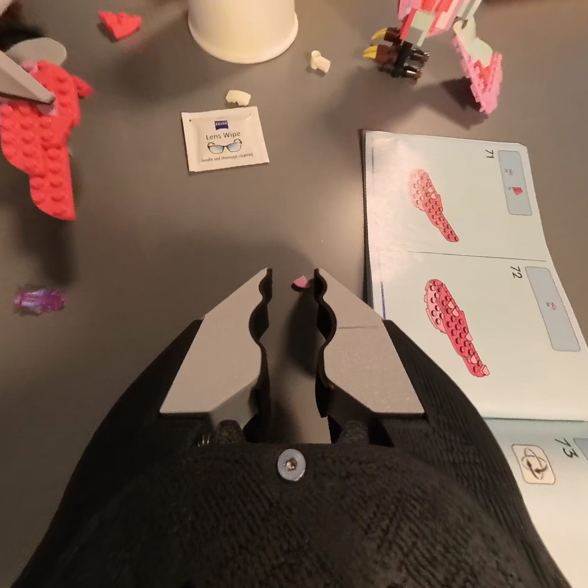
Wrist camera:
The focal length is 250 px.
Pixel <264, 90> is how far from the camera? The distance between the lens and pixel <264, 90> is 192 mm.
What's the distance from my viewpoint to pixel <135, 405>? Pixel <135, 405> appears at a camera distance of 65 mm.
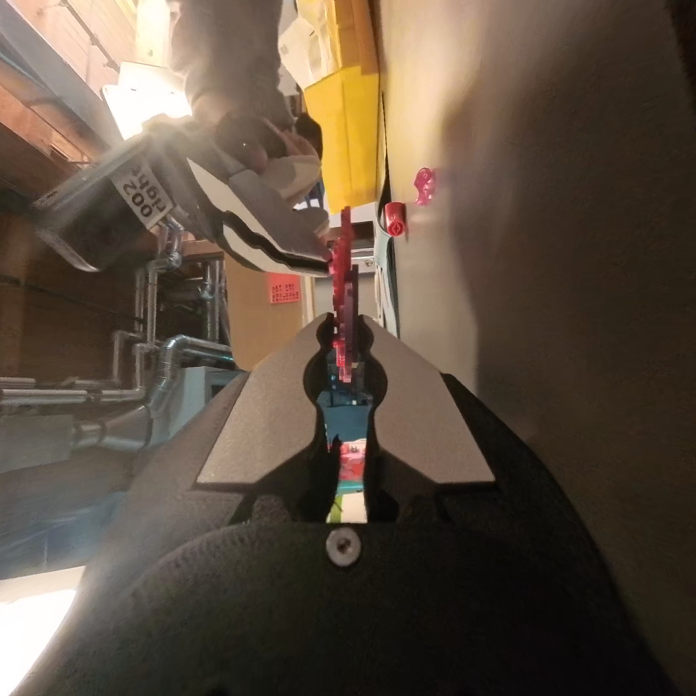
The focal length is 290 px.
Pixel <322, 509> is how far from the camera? The distance between the lens and pixel <322, 509> is 92 mm.
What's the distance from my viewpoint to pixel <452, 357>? Pixel <452, 357> appears at a camera distance of 141 mm.
